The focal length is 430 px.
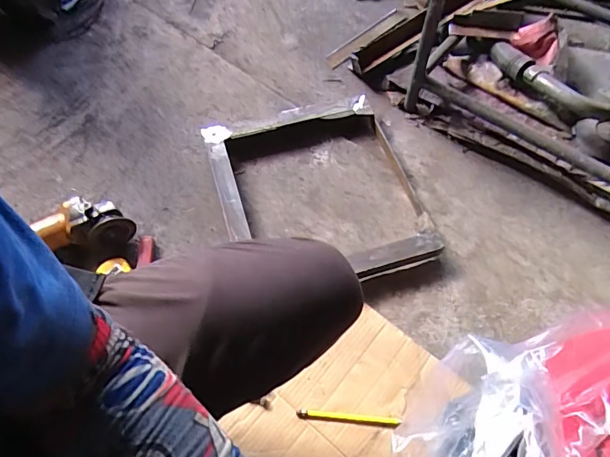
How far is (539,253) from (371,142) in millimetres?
397

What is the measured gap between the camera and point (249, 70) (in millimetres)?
1153

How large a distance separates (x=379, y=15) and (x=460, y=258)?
0.71 meters

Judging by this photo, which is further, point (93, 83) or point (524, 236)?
point (93, 83)

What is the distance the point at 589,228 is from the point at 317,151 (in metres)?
0.56

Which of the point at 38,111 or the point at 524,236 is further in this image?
the point at 38,111

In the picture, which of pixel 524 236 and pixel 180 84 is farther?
pixel 180 84

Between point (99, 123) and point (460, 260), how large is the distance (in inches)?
32.80

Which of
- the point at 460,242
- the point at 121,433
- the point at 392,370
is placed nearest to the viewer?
the point at 121,433

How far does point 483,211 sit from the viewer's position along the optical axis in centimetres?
87.2

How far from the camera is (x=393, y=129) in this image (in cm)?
96.5

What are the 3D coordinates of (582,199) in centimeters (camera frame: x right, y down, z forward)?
(54.8, -5.8, 86.3)

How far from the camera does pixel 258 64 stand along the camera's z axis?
3.743ft

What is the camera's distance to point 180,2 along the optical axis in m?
1.25

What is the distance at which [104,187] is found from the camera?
90.3cm

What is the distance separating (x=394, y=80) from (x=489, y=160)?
0.940 feet

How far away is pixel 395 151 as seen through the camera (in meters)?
0.93

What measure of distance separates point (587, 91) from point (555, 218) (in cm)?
27.3

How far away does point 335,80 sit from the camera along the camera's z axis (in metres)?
1.06

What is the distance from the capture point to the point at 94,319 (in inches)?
10.71

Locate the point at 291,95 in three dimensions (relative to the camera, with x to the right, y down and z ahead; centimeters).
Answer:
(-3.2, -31.4, 102.7)

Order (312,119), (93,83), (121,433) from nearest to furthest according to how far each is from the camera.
(121,433) < (312,119) < (93,83)

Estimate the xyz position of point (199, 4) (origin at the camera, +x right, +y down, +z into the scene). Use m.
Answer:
(-0.318, -0.678, 1.311)
